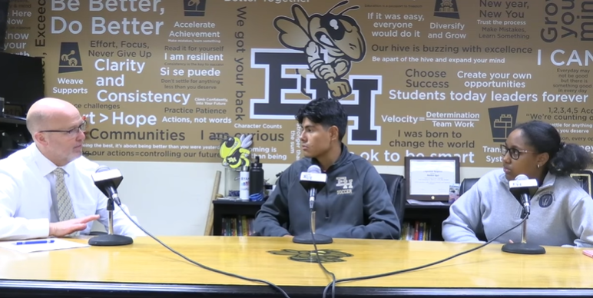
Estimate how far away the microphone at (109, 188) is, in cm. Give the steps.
Edges: (107, 167), (107, 245)
True size across the line of sight ≈ 27.8 cm
Size in the image = 245 - 167 = 78 px
Focal length ≈ 510 px
Depth = focal length × true size / size in the image = 510 × 27.8 / 78 = 181.8 cm
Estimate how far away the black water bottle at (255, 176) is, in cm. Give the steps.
Edges: (257, 156), (256, 201)
True size across the line of sight ≈ 32.5 cm
Size in the image = √((257 - 256)² + (201 - 156)²) = 45 px
Depth = focal length × true size / size in the image = 510 × 32.5 / 45 = 368.3 cm
